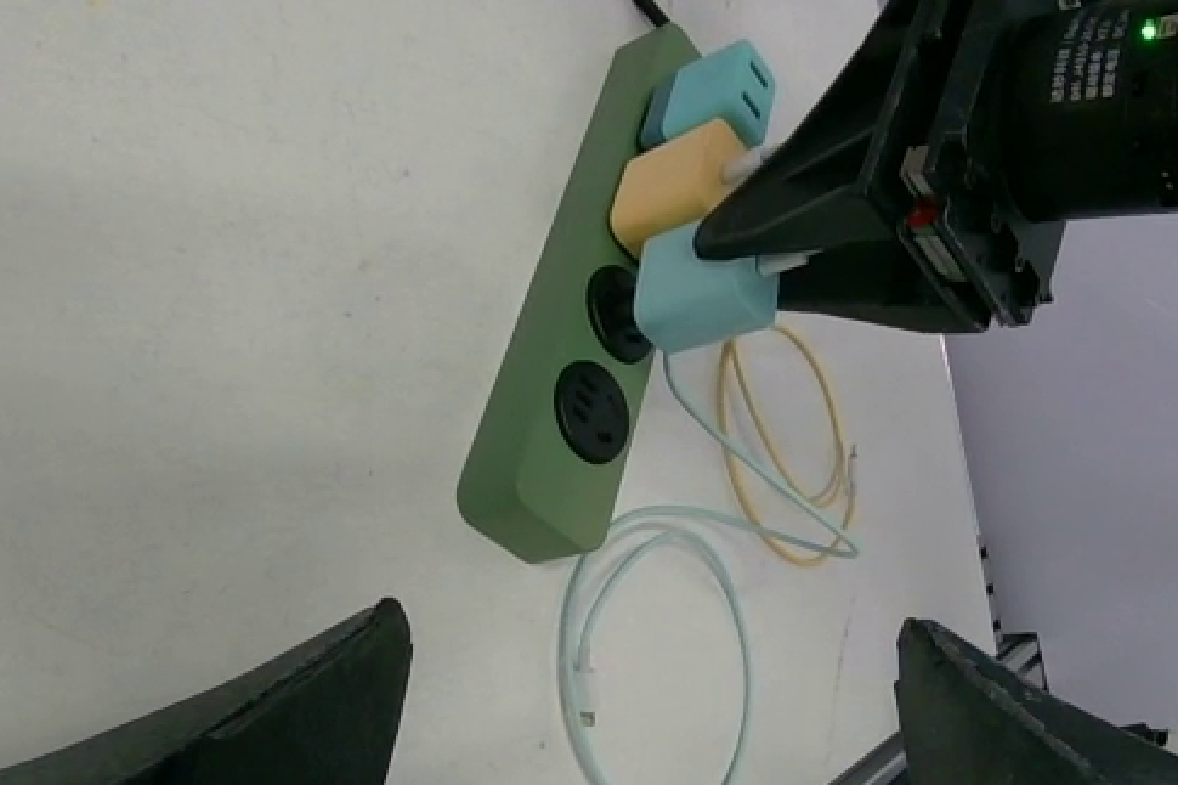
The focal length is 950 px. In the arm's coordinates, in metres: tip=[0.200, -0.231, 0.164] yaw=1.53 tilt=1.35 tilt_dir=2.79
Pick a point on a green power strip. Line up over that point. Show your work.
Green power strip: pixel (552, 431)
Where the gripper would land: (168, 697)
Gap right in the picture ≈ 0.095 m
Gap up in the picture ≈ 0.096 m
Picture right, in the arm's axes = (cos(yaw), sin(yaw)) = (cos(1.53), sin(1.53)) = (0.041, 0.999)
Picture up, in the arm's axes = (-sin(yaw), cos(yaw)) = (-0.999, 0.041)
Move = gap right × picture right + gap up × picture up = 0.095 × (0.041, 0.999) + 0.096 × (-0.999, 0.041) = (-0.092, 0.099) m
Target = tip + move = (0.200, -0.231) + (-0.092, 0.099) = (0.108, -0.132) m
Distance to move = √((-0.092)² + 0.099²) = 0.135 m
Lined up before the move (within 0.02 m)? 0.135 ≥ 0.02, so no
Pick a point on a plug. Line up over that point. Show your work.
Plug: pixel (705, 297)
Where the gripper would land: (168, 697)
Gap right in the picture ≈ 0.111 m
Gap up in the picture ≈ 0.138 m
Picture right, in the arm's axes = (cos(yaw), sin(yaw)) = (cos(1.53), sin(1.53)) = (0.041, 0.999)
Picture up, in the arm's axes = (-sin(yaw), cos(yaw)) = (-0.999, 0.041)
Move = gap right × picture right + gap up × picture up = 0.111 × (0.041, 0.999) + 0.138 × (-0.999, 0.041) = (-0.133, 0.117) m
Target = tip + move = (0.200, -0.231) + (-0.133, 0.117) = (0.067, -0.114) m
Distance to move = √((-0.133)² + 0.117²) = 0.177 m
Lined up before the move (within 0.02 m)? 0.177 ≥ 0.02, so no
